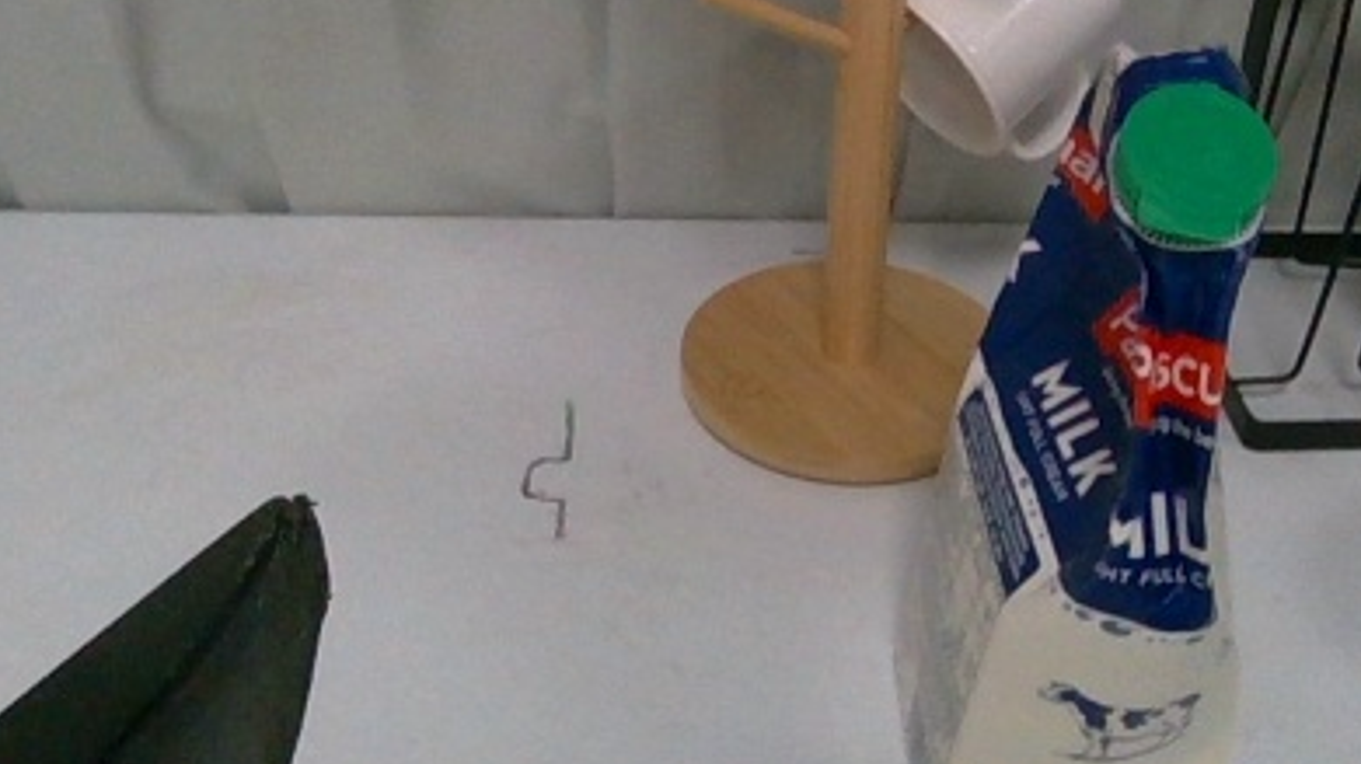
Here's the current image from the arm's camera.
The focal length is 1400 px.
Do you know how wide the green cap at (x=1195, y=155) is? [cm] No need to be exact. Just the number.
3

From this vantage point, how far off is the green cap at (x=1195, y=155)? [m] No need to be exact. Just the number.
0.27

